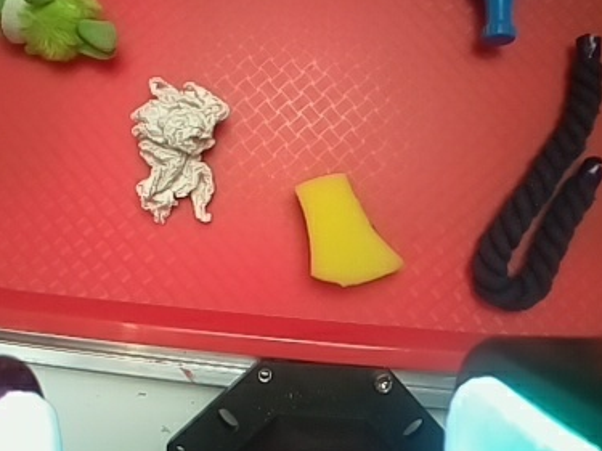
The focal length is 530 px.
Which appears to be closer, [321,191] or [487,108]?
[321,191]

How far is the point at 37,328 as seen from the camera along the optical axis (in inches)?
10.28

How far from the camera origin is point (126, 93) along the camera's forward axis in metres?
0.28

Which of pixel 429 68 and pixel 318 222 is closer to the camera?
pixel 318 222

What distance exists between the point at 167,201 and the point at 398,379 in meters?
0.15

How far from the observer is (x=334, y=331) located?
281mm

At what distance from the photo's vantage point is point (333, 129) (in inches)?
11.40

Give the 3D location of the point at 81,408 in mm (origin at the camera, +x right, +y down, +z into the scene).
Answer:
(-117, 99, 276)

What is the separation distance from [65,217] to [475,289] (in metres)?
0.22

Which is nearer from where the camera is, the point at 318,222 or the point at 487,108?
the point at 318,222

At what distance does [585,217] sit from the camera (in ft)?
0.99

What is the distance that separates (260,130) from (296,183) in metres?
0.04

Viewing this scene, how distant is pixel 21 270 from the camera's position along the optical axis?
0.27 meters

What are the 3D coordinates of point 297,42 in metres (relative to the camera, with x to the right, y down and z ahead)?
(-0.001, -0.101, 0.289)

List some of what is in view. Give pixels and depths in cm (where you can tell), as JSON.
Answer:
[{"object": "red tray", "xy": [278, 286], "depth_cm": 28.5}, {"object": "yellow sponge", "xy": [342, 233], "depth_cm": 25.9}, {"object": "dark blue twisted rope", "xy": [545, 199]}, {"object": "white paper", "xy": [175, 148], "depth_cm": 25.9}, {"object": "fuzzy green plush frog", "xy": [50, 18], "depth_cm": 24.4}]

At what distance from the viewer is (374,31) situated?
294mm

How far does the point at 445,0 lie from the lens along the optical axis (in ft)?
0.98

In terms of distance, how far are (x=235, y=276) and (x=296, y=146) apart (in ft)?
0.25
